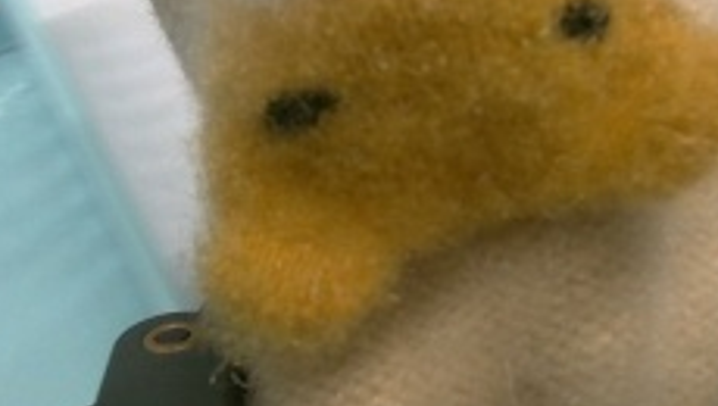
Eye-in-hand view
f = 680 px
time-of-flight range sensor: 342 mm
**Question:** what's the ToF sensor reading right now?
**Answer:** The time-of-flight sensor reads 342 mm.

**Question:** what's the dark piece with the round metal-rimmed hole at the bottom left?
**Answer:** It looks like a dark tag or plate with an eyelet in it, but I can't tell exactly what it's for.

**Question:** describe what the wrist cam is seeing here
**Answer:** A blurry close-up of fuzzy yellow-orange fabric with two black spots, next to beige fuzzy material, with a dark eyeleted piece at the bottom left and white and light blue surfaces behind.

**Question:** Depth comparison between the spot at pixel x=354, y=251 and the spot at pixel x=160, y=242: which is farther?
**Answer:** spot at pixel x=160, y=242

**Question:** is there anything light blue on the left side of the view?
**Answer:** Yes, there's a light blue surface along the left side.

